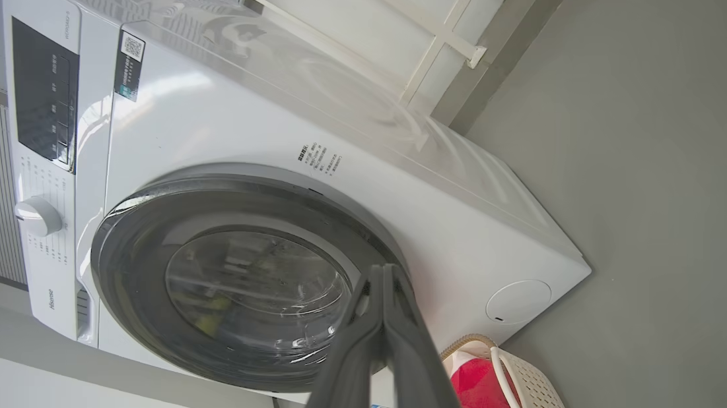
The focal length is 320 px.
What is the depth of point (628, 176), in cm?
49.8
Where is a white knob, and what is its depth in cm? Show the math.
Location: (36, 213)
Edge pixels: (28, 199), (49, 234)
Apparent size = √((49 - 28)² + (234 - 199)²) = 41 px
Actual size ≈ 4.9 cm
Depth = focal length × actual size / apparent size = 320 × 4.9 / 41 = 38.2 cm
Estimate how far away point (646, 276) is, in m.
0.416
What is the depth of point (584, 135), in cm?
61.2
